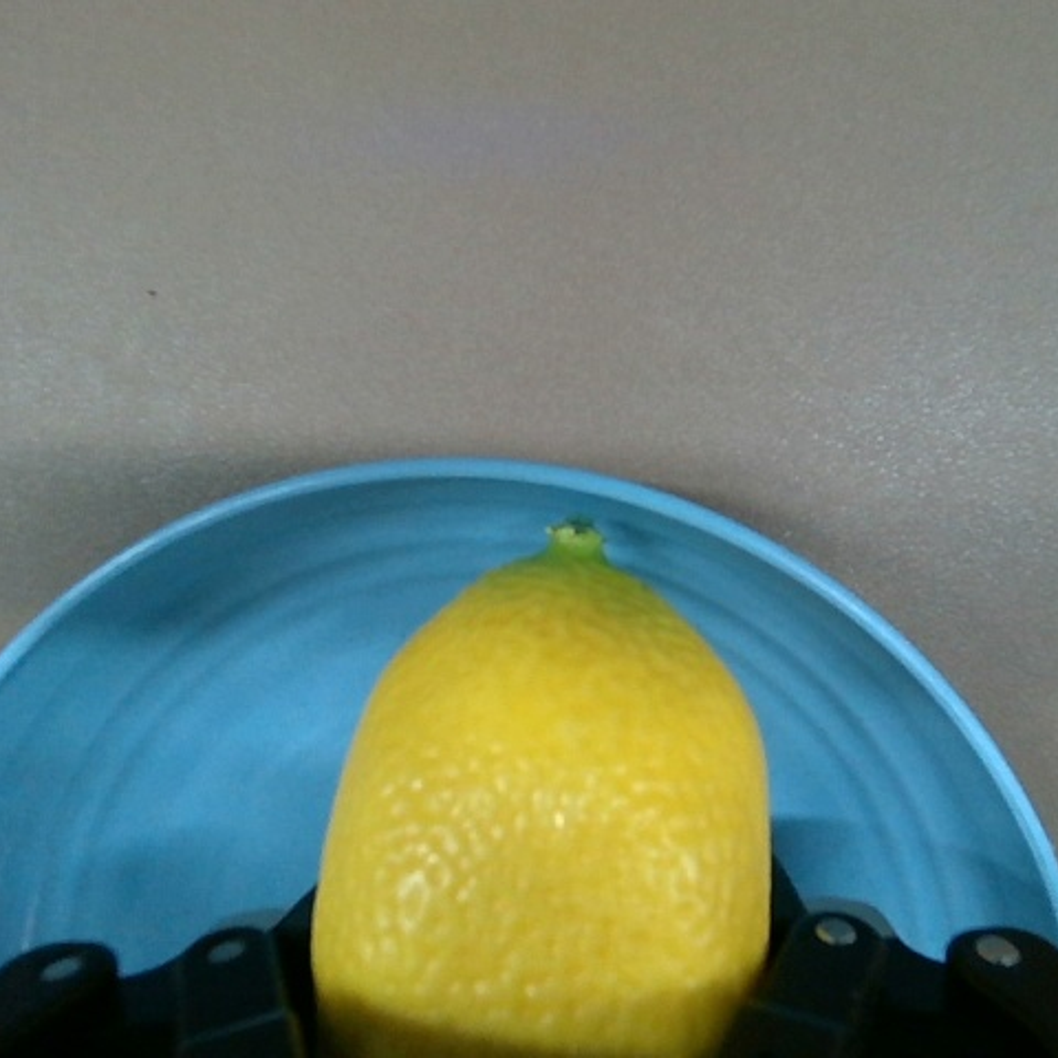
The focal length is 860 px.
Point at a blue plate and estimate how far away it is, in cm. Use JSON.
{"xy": [157, 706], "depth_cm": 14.4}
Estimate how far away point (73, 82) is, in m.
0.154
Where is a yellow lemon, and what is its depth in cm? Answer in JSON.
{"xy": [545, 794], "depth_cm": 9.6}
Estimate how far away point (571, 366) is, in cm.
15.2
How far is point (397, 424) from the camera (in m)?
0.154
